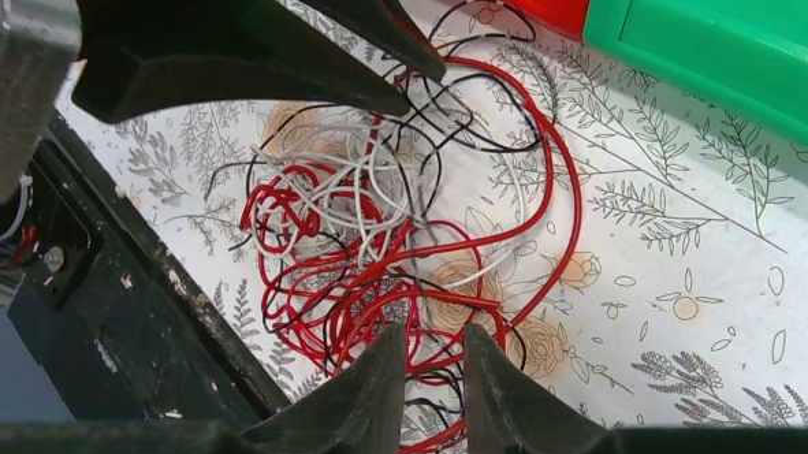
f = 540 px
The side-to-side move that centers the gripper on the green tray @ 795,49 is 11.4 centimeters right.
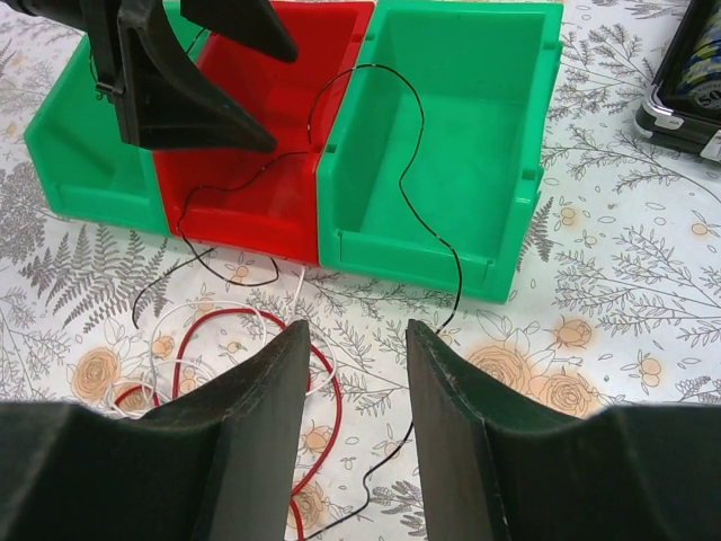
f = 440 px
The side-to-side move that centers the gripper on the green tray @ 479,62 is 8.5 centimeters right.
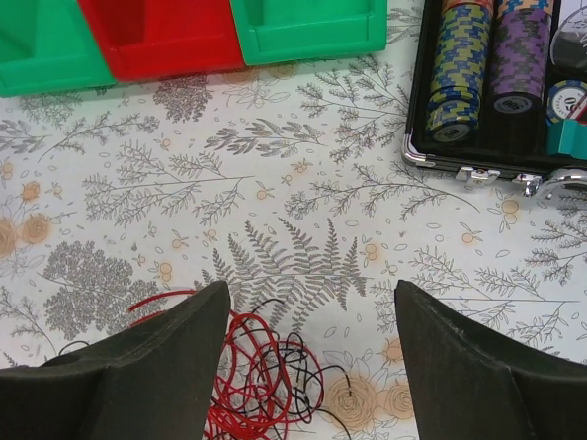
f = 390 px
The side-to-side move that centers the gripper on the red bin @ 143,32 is 16.8 centimeters left.
